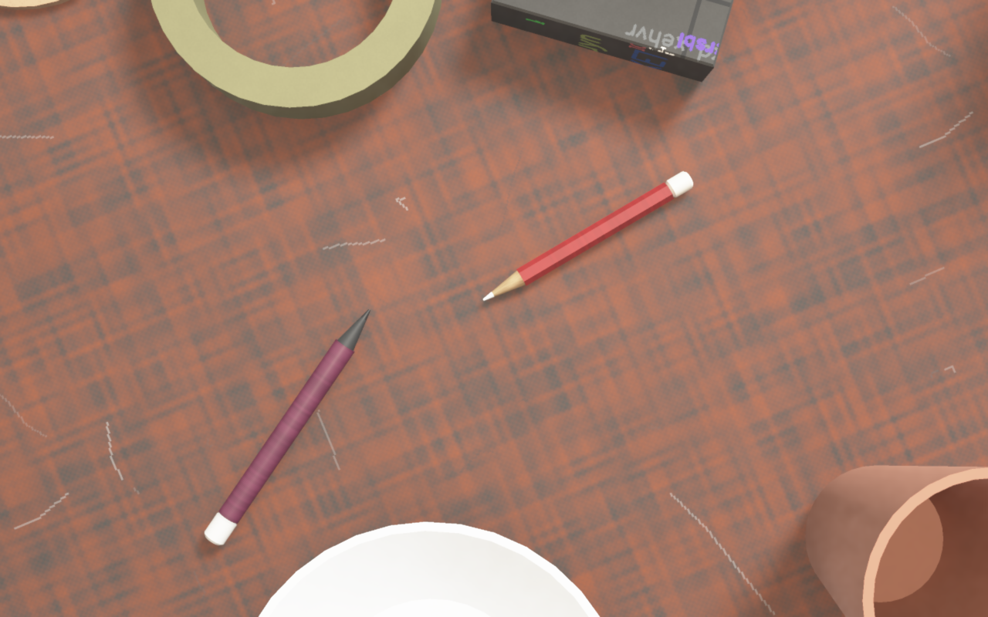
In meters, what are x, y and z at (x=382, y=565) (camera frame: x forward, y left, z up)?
(0.439, 0.040, -0.092)

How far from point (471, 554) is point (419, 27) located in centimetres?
18.7

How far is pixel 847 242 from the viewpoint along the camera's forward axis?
17.96 inches

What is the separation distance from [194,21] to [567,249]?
155mm

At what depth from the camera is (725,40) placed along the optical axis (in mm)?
458

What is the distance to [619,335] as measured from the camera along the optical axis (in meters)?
0.456

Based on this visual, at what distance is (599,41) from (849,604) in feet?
0.688

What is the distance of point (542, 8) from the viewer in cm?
43.1

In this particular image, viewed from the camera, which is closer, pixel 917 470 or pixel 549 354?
pixel 917 470

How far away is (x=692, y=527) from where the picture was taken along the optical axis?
0.454m

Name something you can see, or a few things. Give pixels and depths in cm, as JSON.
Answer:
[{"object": "pencil", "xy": [595, 234], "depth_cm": 45.0}]

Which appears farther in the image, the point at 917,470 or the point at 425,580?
the point at 425,580

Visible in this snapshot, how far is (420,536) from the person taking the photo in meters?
0.431

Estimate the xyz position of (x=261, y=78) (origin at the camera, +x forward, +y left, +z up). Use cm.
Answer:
(43.3, 8.2, 8.1)

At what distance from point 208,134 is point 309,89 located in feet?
0.161

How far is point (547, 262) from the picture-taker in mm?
449

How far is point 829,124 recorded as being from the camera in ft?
1.500
